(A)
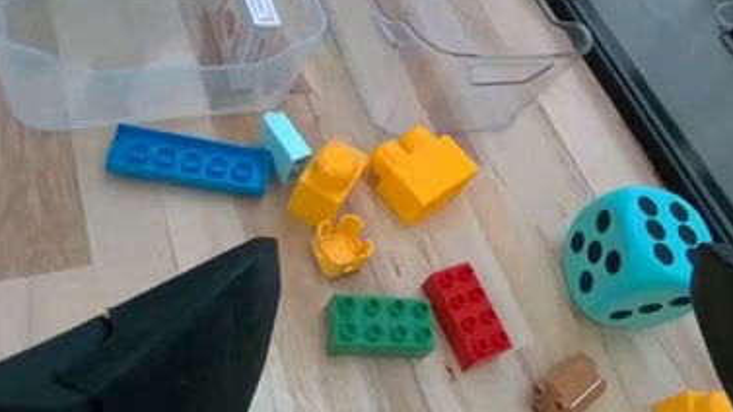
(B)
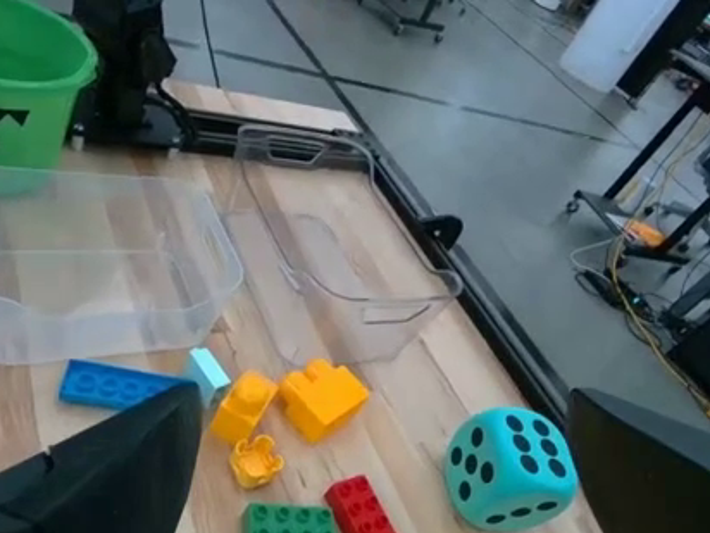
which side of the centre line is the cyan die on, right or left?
right
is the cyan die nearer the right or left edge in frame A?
right
